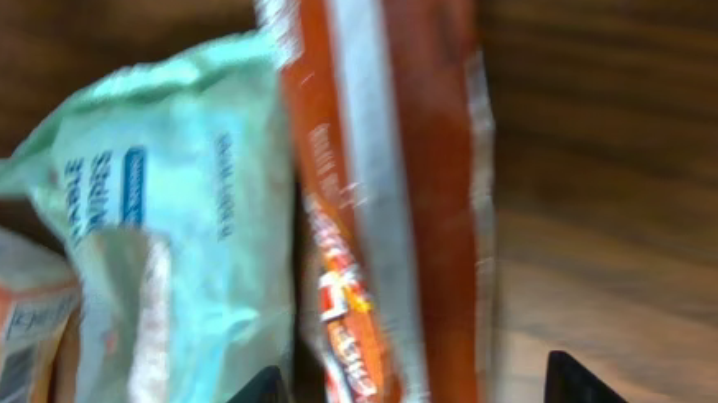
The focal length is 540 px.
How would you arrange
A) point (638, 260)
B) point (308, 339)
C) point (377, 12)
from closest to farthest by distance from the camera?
point (377, 12) → point (638, 260) → point (308, 339)

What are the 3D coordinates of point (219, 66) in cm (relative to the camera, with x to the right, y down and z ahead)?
(-3.3, -3.2, 13.1)

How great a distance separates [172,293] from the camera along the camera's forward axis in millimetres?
115

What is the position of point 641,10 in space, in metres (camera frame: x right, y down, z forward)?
(0.068, -0.046, 0.124)

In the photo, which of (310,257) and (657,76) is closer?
(657,76)

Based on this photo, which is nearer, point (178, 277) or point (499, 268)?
point (178, 277)

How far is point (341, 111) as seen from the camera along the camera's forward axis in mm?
109

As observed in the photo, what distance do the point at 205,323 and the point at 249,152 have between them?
0.04 metres

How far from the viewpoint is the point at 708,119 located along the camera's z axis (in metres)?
0.12

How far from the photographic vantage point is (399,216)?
0.11 meters

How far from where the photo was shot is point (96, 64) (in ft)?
0.52

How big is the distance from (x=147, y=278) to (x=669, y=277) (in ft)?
0.40

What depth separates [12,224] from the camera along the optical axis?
16.8 cm

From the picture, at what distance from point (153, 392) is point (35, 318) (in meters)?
0.05

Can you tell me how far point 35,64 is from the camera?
16.3 centimetres

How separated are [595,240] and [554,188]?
0.056 feet

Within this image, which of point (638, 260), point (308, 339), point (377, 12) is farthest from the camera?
point (308, 339)

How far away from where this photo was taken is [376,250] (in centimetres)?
11.0

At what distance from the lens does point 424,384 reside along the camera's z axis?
4.40 inches

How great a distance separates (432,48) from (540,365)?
86 millimetres

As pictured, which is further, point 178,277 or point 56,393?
point 56,393

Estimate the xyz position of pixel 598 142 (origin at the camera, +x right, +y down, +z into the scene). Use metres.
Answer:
(0.060, -0.015, 0.128)
